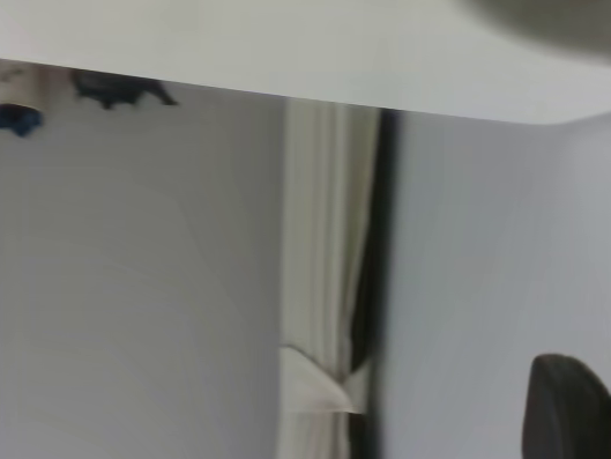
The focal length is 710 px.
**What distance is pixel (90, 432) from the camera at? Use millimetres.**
1353 mm

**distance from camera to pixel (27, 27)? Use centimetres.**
47.4 cm

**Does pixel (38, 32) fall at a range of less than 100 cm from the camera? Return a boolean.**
true

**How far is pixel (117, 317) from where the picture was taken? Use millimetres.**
1364 mm

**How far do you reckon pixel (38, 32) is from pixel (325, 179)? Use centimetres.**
73.5 cm

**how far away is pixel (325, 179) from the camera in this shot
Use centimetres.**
118.7 cm

